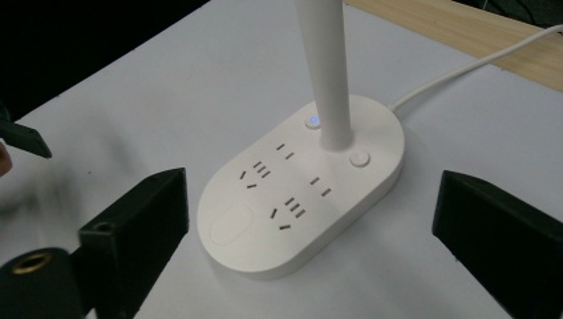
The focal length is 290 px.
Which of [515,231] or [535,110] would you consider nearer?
[515,231]

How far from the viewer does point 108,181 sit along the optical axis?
1.014 feet

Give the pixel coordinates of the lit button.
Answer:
[312,120]

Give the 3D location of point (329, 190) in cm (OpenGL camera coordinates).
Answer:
(3.5, -2.3, -20.8)

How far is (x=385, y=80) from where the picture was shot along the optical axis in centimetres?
29.0

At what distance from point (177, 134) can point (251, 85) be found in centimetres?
10.1

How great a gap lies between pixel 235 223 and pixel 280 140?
0.256 ft

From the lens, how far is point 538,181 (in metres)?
0.20

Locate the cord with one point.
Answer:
(466, 69)

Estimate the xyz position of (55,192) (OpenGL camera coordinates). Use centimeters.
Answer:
(-25.3, -3.7, -32.1)

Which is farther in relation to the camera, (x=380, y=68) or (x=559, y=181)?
(x=380, y=68)

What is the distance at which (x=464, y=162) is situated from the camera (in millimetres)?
227

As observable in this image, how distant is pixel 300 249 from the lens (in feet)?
0.63

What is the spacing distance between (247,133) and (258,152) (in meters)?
0.06

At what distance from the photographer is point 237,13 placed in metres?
0.43

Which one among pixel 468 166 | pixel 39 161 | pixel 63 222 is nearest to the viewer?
pixel 468 166

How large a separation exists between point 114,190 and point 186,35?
256 millimetres

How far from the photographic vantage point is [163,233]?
7.8cm

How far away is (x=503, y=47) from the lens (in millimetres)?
282
